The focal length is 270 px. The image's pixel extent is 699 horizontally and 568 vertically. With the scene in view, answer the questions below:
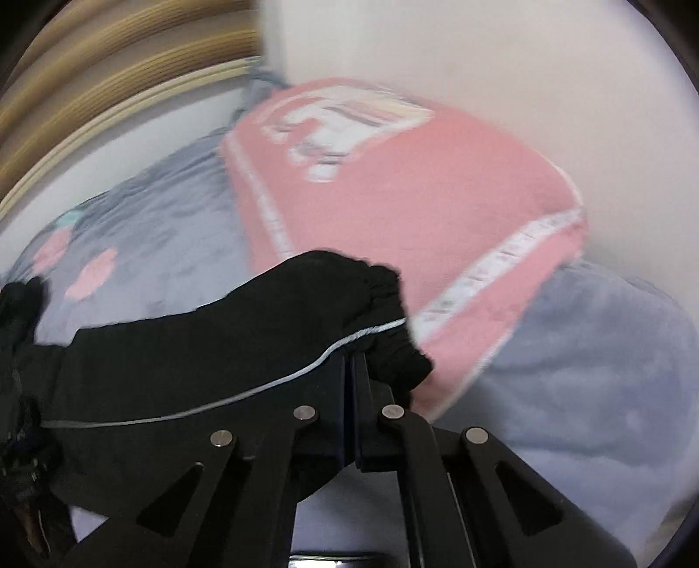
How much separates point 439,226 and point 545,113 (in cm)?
28.5

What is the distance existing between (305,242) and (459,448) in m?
0.190

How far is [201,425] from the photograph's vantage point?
0.496 feet

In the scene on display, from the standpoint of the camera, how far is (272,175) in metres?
0.278

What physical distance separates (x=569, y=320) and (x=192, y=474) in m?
0.307

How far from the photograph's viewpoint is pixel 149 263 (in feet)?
0.957

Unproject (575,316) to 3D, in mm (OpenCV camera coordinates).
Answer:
(235, 26, 204)

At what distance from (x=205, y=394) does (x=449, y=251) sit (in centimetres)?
20.5

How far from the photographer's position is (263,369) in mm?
166

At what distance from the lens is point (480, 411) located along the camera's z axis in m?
0.163

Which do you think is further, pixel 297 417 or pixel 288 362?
pixel 288 362

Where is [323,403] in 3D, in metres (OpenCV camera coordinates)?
(-0.008, 0.035, 0.080)

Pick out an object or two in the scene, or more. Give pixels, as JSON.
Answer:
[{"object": "wooden headboard", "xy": [88, 79]}, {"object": "pink pillow", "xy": [415, 197]}]

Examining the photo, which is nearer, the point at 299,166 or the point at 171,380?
the point at 171,380

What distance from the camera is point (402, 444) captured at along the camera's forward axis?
0.060 metres

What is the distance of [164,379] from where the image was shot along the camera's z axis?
0.177 m

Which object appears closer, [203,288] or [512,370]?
[512,370]

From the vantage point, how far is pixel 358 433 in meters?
0.067
